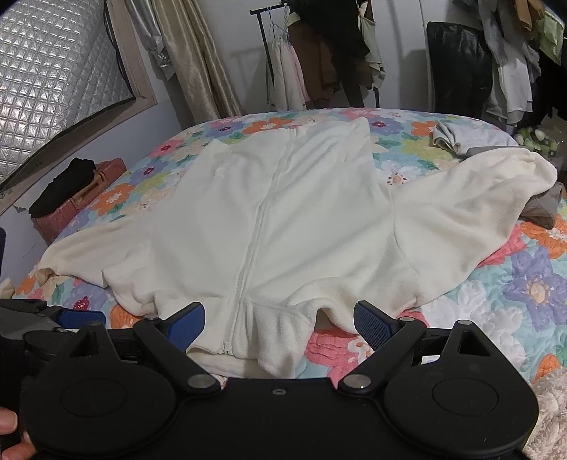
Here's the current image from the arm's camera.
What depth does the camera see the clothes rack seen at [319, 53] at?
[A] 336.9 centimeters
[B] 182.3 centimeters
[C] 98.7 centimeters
[C]
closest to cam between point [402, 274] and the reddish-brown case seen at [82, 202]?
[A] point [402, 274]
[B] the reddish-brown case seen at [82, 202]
[A]
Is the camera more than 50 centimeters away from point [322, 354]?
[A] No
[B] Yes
[A]
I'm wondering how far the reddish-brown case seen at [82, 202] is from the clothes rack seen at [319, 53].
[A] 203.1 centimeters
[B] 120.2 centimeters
[B]
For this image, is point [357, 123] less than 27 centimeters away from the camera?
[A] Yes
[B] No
[B]
